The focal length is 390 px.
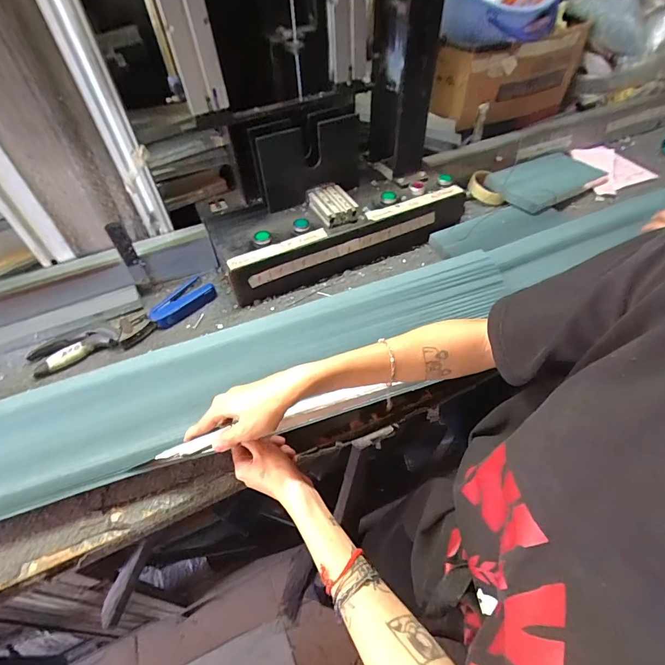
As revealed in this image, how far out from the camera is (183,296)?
2.131ft

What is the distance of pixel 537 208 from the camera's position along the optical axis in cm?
75.1

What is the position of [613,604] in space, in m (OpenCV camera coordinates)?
(0.136, 0.131, 0.188)

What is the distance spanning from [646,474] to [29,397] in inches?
25.05

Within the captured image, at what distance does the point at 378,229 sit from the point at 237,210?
0.854 ft

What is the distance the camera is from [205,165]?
2.334ft

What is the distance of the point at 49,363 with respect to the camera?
575mm

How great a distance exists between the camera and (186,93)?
1.822 ft

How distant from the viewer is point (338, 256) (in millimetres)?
686

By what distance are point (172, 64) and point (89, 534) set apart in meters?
0.592

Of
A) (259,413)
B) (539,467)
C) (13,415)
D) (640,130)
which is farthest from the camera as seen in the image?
(640,130)

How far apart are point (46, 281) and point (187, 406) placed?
35.4 cm

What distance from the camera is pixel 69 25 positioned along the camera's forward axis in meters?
0.464

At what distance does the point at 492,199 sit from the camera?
79.2 centimetres

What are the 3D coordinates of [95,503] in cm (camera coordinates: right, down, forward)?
(-27.7, 20.0, 45.6)

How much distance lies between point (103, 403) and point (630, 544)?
1.760 ft

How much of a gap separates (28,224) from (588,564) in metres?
0.755

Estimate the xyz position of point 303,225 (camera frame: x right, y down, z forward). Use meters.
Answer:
(-0.048, -0.177, 0.654)

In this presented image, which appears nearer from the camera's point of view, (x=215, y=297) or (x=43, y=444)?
(x=43, y=444)

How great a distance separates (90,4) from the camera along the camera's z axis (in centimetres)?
63.1

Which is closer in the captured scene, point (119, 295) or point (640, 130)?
point (119, 295)

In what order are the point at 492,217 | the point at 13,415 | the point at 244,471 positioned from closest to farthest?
the point at 244,471
the point at 13,415
the point at 492,217

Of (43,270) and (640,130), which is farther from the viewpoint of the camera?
(640,130)
